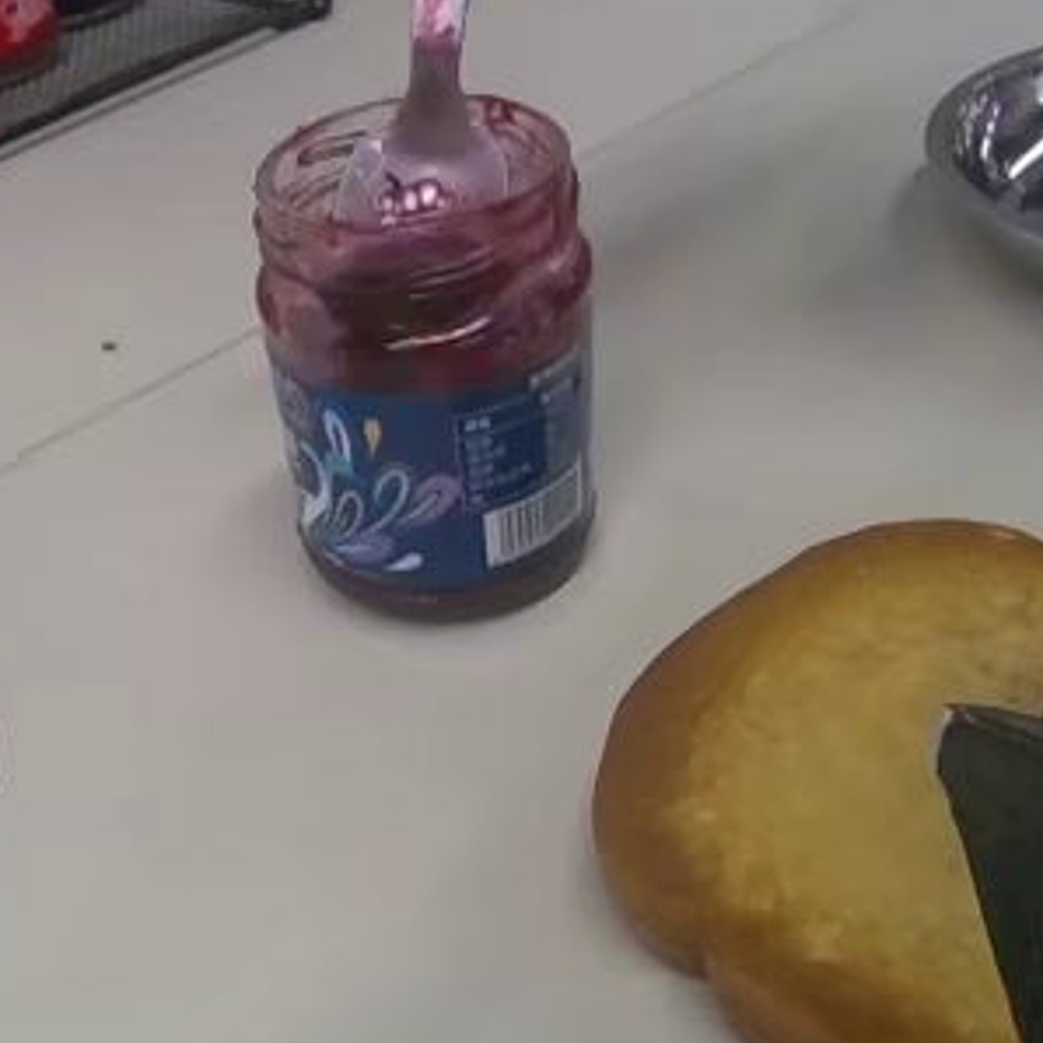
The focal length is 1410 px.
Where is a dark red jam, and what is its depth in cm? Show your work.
Location: (421, 320)
Endpoints: (275, 365), (590, 354)
Size in pixels = sqrt((590 - 275)^2 + (365 - 354)^2) = 315 px
Physical size ≈ 5.3 cm
Depth = focal length * physical size / size in pixels = 1410 * 5.3 / 315 = 23.7 cm
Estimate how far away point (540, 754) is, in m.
0.24
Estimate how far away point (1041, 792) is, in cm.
8.8
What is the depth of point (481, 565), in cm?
25.0
